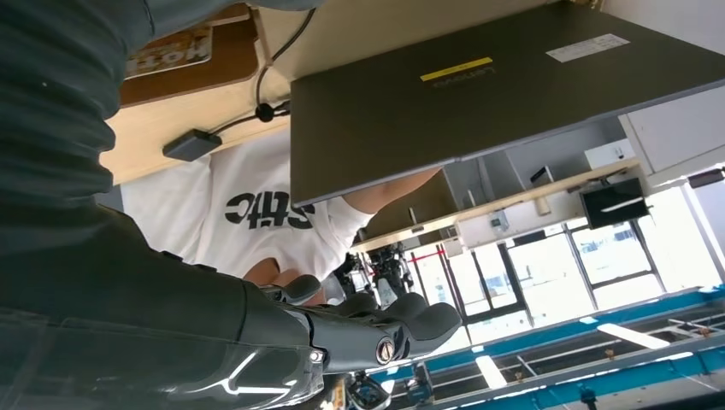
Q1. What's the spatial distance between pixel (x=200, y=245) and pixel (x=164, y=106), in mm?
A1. 280 millimeters

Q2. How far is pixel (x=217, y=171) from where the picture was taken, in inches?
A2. 26.4 inches

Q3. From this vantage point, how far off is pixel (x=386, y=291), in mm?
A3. 4548 millimeters

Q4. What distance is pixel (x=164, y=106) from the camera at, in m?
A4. 0.457 meters

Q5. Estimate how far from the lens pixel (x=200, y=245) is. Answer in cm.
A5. 65.5 centimeters

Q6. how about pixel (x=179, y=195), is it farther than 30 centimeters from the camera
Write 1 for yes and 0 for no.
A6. 1

